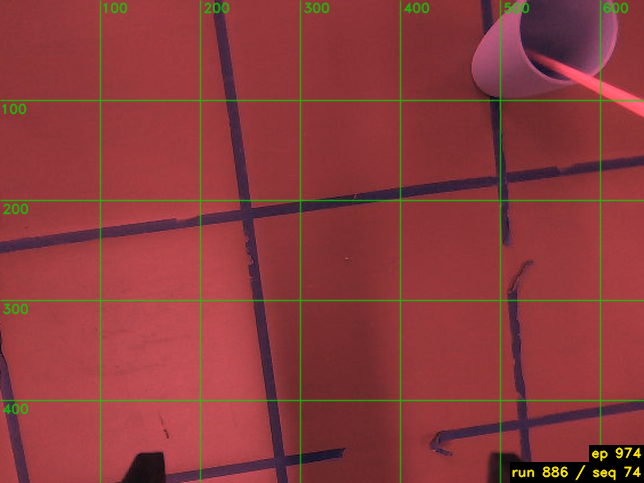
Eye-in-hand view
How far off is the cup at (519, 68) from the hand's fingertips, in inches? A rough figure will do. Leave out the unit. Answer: 14
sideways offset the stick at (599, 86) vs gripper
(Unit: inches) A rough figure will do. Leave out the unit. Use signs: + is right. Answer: +8
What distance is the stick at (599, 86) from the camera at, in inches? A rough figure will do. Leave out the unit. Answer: 15
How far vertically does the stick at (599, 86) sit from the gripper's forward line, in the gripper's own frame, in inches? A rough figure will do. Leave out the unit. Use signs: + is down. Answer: -7
